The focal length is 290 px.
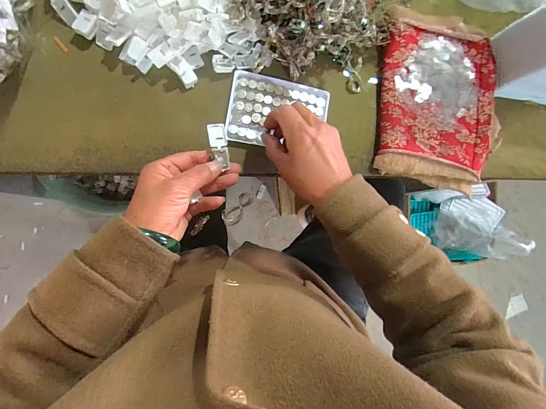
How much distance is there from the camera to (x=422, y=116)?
40.8cm

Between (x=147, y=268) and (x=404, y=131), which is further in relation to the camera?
(x=404, y=131)

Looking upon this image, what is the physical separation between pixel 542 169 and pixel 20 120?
0.709 meters

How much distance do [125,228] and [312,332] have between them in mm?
180

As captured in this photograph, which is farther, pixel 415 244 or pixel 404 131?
pixel 404 131

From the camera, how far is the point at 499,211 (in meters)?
0.863

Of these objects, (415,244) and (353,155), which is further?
(353,155)

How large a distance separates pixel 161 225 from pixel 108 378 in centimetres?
12.7

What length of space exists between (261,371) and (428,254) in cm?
19.5

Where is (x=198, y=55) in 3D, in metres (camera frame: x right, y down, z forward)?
(-0.094, -0.188, 0.370)

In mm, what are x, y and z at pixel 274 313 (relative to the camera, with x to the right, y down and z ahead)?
(1, 87, 233)

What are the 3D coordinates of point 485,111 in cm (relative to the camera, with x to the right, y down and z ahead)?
(29.7, -12.9, 40.9)

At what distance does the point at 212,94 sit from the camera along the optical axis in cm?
37.1

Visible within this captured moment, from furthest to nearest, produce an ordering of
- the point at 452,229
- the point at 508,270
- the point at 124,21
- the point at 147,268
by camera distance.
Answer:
the point at 508,270 > the point at 452,229 > the point at 124,21 > the point at 147,268

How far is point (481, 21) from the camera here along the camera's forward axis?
0.441 metres

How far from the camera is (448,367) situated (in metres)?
0.245

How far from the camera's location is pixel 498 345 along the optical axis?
259mm

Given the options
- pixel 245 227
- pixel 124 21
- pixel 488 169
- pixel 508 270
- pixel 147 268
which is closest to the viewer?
pixel 147 268

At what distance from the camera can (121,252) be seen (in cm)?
25.8

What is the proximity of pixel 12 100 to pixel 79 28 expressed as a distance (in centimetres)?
11.2

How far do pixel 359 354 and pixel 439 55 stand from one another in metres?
0.417

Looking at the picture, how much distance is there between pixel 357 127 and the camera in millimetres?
405

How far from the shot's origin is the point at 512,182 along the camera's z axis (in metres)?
1.293
